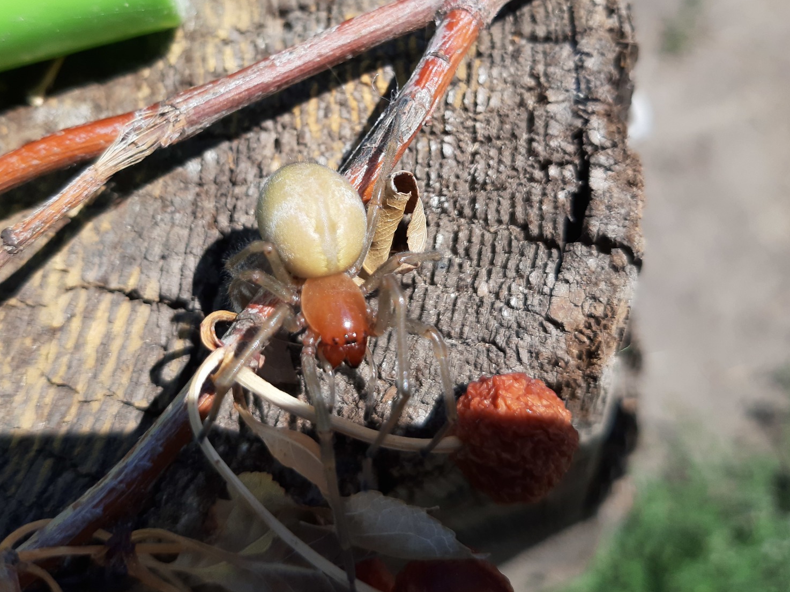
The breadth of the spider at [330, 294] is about 1.5 centimeters.
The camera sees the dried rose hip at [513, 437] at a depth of 5.8 centimeters.
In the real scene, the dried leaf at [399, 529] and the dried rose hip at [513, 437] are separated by 0.9 centimeters, point to point.
